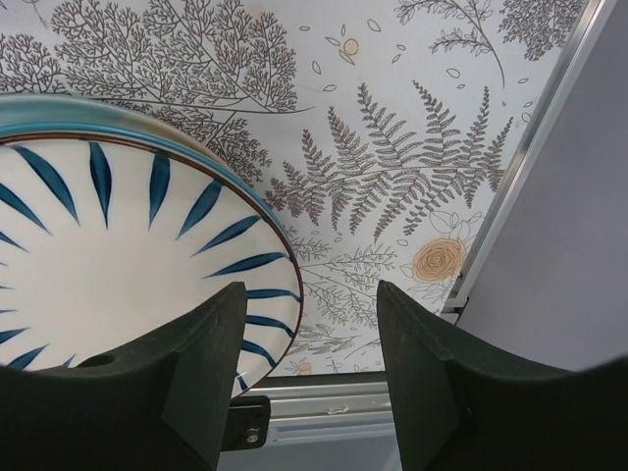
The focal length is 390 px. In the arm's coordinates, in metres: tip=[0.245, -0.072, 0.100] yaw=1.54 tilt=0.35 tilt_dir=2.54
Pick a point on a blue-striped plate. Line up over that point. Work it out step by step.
Blue-striped plate: pixel (123, 233)
Where the gripper would land: (282, 188)
Error right in the picture: about -0.084 m
Error up in the picture: about -0.004 m
Picture right, in the arm's axes = (cos(yaw), sin(yaw)) = (cos(1.54), sin(1.54)) = (0.031, 1.000)
Picture up, in the arm's axes = (-sin(yaw), cos(yaw)) = (-1.000, 0.031)
Move = error right * picture right + error up * picture up = -0.084 * (0.031, 1.000) + (-0.004) * (-1.000, 0.031) = (0.001, -0.084) m
Target = tip + move = (0.245, -0.072) + (0.001, -0.084) = (0.246, -0.156) m
Length of the move = sqrt(0.001^2 + (-0.084)^2) = 0.084 m
Lined up to begin with (within 0.02 m)? 0.084 >= 0.02, so no
